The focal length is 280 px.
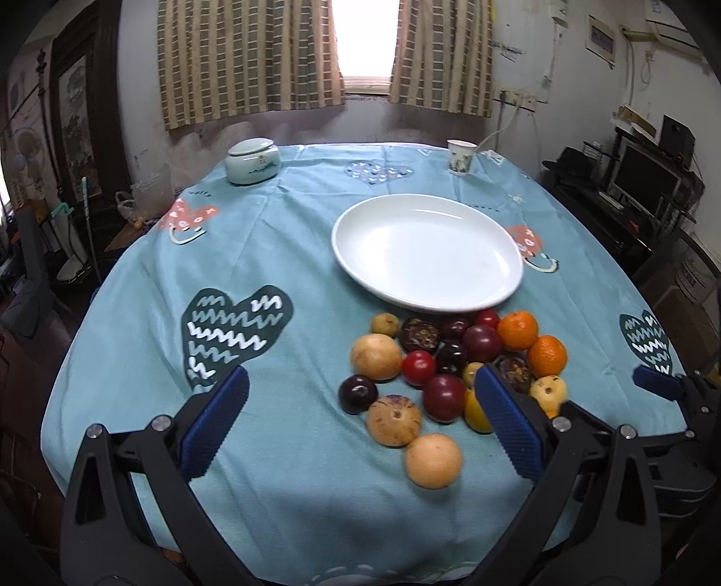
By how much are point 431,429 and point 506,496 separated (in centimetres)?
9.2

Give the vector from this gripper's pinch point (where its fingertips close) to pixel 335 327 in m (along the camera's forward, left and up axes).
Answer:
(0.153, 0.025, -0.008)

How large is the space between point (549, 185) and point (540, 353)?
1.432m

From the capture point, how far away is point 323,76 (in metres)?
0.890

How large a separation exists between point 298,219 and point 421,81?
0.926m

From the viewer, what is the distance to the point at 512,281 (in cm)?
30.2

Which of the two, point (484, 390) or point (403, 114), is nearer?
point (484, 390)

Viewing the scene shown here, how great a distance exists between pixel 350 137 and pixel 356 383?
4.019 feet

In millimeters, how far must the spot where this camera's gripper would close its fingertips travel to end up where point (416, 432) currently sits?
100

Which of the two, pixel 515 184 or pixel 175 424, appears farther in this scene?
pixel 515 184

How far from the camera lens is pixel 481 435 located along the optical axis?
19.4 centimetres

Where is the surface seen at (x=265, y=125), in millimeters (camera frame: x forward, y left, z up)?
(1093, 448, 755)

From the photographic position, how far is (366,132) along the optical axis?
1149 mm

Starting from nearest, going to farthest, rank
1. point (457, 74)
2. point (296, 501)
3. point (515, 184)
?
point (296, 501), point (515, 184), point (457, 74)

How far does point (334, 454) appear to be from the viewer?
7.37 inches

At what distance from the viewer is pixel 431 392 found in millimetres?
202

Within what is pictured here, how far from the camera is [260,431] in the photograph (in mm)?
198

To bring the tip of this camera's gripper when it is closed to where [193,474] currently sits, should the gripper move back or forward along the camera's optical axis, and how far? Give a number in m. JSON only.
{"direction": "back", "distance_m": 0.074}

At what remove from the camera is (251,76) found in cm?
83.9

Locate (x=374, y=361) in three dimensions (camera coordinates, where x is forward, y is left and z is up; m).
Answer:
(0.226, -0.012, -0.063)

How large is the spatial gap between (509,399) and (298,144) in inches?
53.07

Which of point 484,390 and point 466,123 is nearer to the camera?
point 484,390

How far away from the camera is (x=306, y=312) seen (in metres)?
0.297

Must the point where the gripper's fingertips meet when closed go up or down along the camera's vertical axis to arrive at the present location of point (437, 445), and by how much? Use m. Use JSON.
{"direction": "down", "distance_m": 0.079}

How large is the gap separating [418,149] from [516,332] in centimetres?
67.7

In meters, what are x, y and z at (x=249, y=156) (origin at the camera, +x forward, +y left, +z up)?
(0.526, 0.242, 0.284)

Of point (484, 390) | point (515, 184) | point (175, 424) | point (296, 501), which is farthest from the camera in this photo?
point (515, 184)
